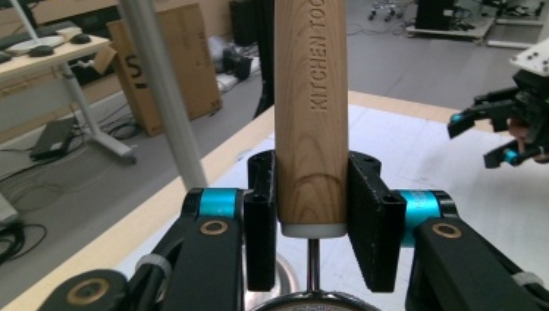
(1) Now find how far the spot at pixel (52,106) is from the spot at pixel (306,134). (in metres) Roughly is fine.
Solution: 2.04 m.
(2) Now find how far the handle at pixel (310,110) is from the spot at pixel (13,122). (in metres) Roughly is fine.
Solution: 2.01 m.
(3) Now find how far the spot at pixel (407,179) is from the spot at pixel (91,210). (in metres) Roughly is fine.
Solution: 1.46 m.
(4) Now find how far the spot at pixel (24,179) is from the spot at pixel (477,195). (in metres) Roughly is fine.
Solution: 2.07 m.
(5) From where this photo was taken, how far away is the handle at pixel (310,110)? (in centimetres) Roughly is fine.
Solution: 9 cm.
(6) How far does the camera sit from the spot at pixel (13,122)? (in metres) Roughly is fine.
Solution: 1.60 m.
